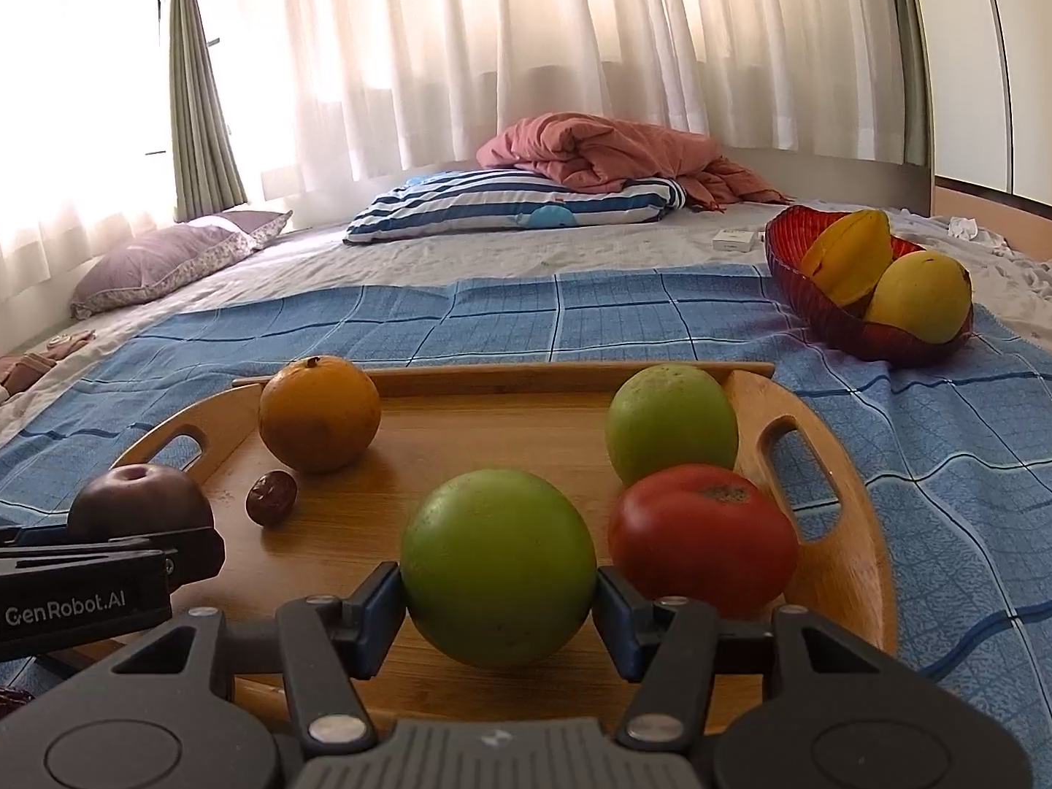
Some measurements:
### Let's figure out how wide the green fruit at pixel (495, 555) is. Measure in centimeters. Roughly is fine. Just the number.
5

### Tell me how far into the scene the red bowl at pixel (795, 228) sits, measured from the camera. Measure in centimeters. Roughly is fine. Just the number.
44

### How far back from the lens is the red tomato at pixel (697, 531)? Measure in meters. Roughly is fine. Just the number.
0.16

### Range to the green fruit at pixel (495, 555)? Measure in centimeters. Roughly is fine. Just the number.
12

